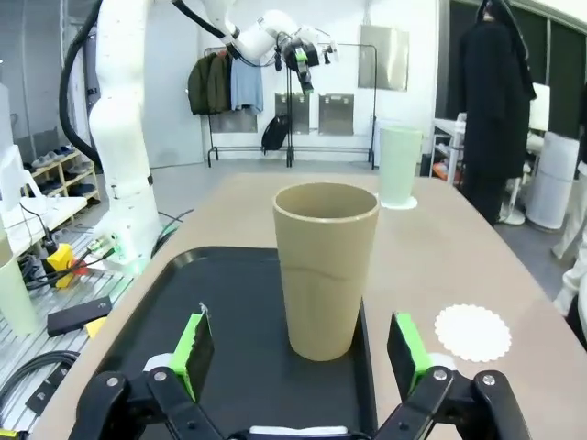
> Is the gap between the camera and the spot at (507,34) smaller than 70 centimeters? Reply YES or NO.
NO
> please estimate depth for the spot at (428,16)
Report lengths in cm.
Around 318.8 centimeters.
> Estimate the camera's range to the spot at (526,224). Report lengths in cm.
I'd say 251.1 centimeters.
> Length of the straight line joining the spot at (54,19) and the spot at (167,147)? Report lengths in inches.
About 88.0 inches.
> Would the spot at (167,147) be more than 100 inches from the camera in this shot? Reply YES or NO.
YES
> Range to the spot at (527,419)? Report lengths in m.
That's 0.218 meters.
